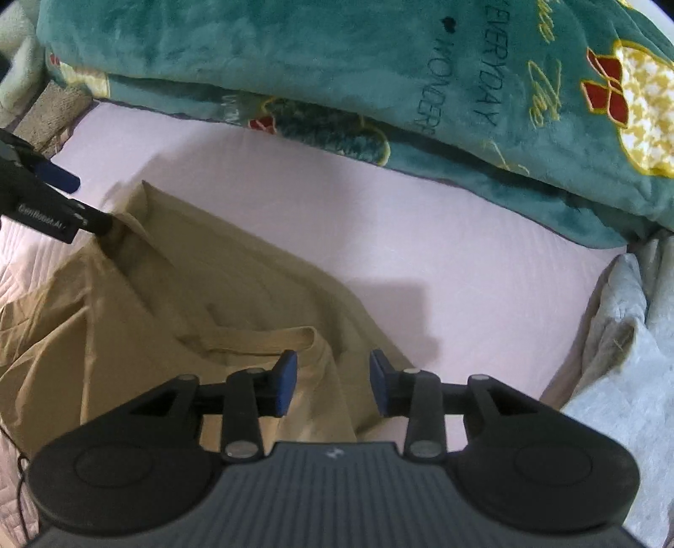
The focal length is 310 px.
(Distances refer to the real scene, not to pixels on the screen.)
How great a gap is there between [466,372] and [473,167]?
0.217m

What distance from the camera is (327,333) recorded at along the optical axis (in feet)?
0.898

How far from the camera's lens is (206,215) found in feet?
1.031

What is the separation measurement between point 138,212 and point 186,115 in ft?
0.547

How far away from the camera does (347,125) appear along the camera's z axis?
0.322m

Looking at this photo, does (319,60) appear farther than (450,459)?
Yes

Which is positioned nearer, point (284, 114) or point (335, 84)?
point (335, 84)

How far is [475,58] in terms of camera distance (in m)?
0.199

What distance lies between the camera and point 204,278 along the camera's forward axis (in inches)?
11.39

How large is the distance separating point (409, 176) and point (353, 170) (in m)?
0.066

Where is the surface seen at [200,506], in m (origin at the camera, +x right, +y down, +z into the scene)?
(-0.021, 0.037, 0.038)

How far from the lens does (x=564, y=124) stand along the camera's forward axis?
20.1 cm

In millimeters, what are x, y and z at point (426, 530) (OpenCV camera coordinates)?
(15, 37, 34)

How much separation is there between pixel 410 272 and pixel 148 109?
1.500 ft

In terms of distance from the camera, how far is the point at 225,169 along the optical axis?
1.108 feet

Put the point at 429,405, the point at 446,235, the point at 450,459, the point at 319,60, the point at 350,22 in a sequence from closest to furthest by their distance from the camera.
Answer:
1. the point at 450,459
2. the point at 429,405
3. the point at 350,22
4. the point at 319,60
5. the point at 446,235

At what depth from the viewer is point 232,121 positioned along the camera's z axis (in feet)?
1.164

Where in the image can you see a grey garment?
[624, 380]
